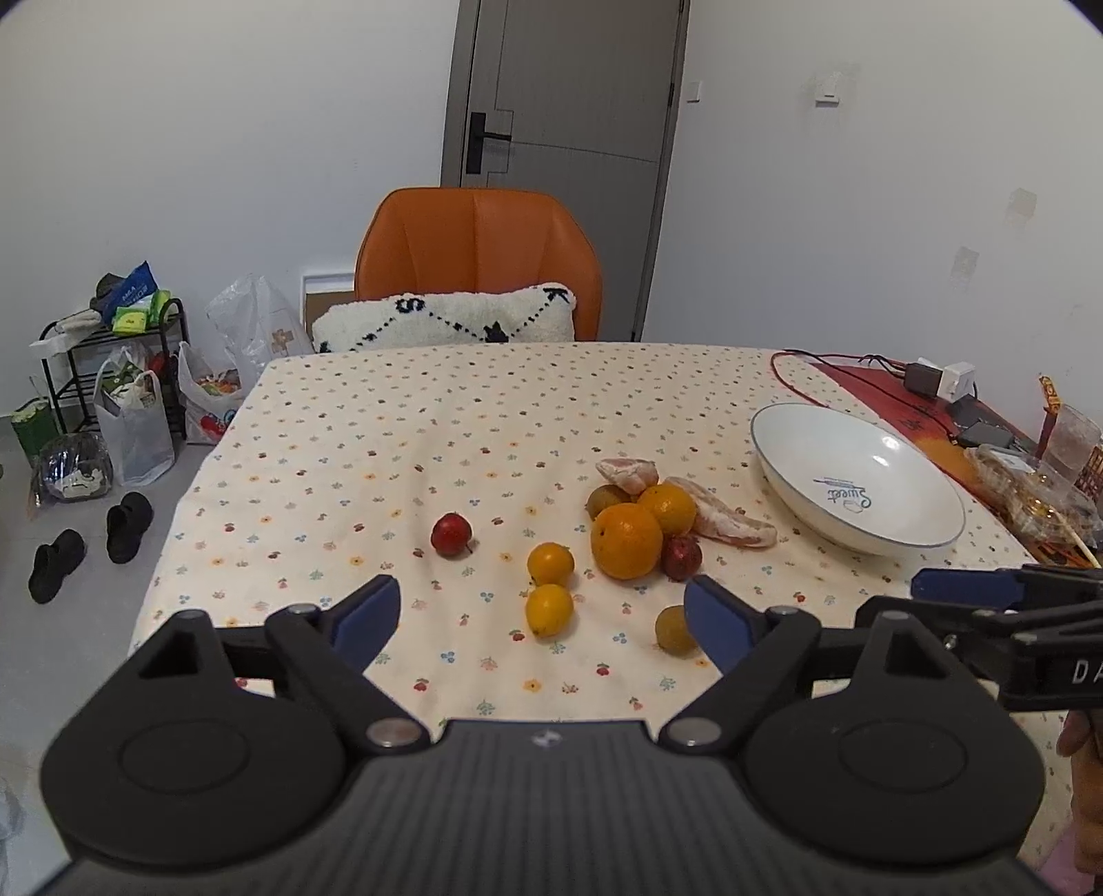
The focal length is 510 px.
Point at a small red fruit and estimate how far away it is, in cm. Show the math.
Location: (449, 536)
Endpoints: (436, 550), (466, 520)
Span in the image = sqrt((466 - 436)^2 + (550 - 520)^2) = 42 px
Actual span ≈ 2.4 cm
Depth = focal length * actual span / span in the image = 510 * 2.4 / 42 = 29.1 cm
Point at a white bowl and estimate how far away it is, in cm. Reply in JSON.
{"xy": [844, 474], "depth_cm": 40.7}
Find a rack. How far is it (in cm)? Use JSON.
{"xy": [158, 328], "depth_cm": 135.5}
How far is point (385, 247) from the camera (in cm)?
82.0
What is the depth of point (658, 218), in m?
1.898
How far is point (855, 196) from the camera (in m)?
0.988
